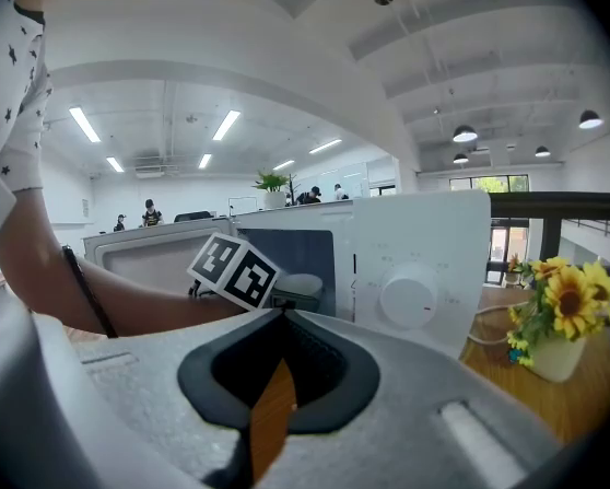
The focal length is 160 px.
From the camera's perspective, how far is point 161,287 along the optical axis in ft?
0.969

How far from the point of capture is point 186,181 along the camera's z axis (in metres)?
4.314

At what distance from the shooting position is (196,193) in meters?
4.545

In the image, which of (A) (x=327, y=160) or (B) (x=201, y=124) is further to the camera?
(A) (x=327, y=160)

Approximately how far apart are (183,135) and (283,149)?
127.47 inches

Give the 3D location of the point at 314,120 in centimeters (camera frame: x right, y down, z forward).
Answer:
(32.0, -329.7, 377.5)

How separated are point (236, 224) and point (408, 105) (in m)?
5.341

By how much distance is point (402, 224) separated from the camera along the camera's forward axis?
11.1 centimetres

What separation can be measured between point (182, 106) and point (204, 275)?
4133mm

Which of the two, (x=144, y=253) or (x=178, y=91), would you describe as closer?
(x=144, y=253)

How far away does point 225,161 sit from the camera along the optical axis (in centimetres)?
497.0

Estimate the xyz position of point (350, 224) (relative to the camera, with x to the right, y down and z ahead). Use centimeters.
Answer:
(4.9, -2.1, 17.7)

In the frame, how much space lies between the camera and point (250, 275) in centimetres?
17.5

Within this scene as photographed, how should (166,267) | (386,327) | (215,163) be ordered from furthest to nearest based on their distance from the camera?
(215,163) > (166,267) > (386,327)

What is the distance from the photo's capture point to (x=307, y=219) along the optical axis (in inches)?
8.53

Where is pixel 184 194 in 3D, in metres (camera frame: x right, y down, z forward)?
(-3.845, -1.564, 4.333)

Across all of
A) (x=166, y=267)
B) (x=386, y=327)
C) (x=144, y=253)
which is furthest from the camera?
(x=166, y=267)

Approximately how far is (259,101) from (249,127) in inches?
40.92

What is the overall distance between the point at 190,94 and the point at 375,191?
5.431 m

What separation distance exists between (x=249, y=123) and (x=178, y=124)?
1.759 metres

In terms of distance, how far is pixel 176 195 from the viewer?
13.776ft

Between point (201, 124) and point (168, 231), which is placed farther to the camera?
point (201, 124)

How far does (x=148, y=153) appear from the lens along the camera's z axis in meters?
3.157
